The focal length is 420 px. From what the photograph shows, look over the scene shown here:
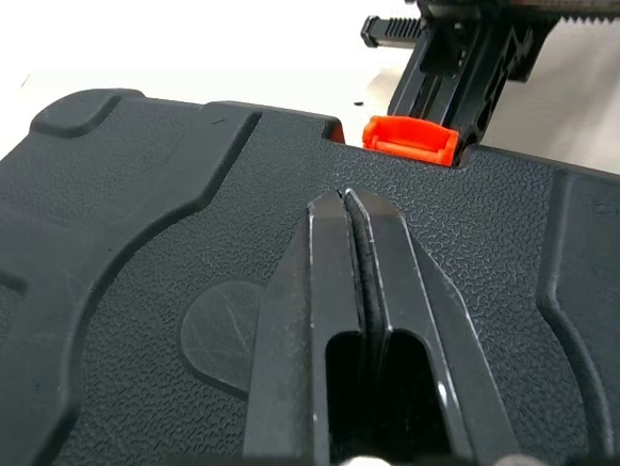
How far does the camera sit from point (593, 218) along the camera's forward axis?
0.105 metres

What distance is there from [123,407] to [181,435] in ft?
0.051

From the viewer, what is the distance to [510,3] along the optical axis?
0.140m

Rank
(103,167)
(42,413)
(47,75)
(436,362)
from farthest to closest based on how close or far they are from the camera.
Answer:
(47,75)
(103,167)
(42,413)
(436,362)

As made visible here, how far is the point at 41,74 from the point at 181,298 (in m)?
0.288

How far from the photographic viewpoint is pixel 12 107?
0.940 feet

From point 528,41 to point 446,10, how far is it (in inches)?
1.50

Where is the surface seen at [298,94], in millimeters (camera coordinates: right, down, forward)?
(-6, -78, 235)

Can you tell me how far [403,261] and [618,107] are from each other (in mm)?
187

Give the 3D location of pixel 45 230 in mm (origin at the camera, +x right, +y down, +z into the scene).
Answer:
(-82, -1, 131)

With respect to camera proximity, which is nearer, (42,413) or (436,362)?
(436,362)

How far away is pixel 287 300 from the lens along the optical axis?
0.063 meters

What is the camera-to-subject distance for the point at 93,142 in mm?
156

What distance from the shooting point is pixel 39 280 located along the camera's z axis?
11.7 centimetres

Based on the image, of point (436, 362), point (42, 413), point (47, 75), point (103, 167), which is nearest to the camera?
point (436, 362)

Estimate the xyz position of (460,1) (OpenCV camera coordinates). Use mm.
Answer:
(55, -84, 147)

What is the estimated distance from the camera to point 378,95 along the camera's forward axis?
0.723 feet

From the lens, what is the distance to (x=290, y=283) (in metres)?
0.065

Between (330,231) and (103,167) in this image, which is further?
(103,167)

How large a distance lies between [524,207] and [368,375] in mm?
74

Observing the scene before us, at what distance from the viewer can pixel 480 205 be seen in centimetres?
11.2

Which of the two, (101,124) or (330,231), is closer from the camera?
(330,231)

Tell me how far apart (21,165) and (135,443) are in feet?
0.393
